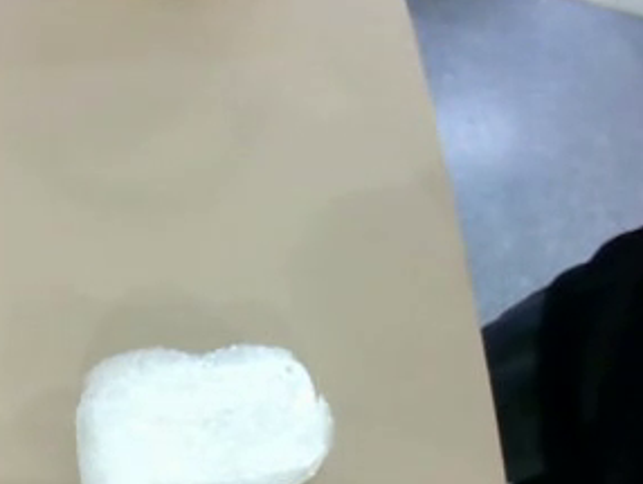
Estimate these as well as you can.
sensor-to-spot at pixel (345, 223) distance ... 633 millimeters
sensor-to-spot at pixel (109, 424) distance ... 440 millimeters
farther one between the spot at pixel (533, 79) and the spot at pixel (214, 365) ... the spot at pixel (533, 79)
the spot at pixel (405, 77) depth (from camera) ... 733 millimeters
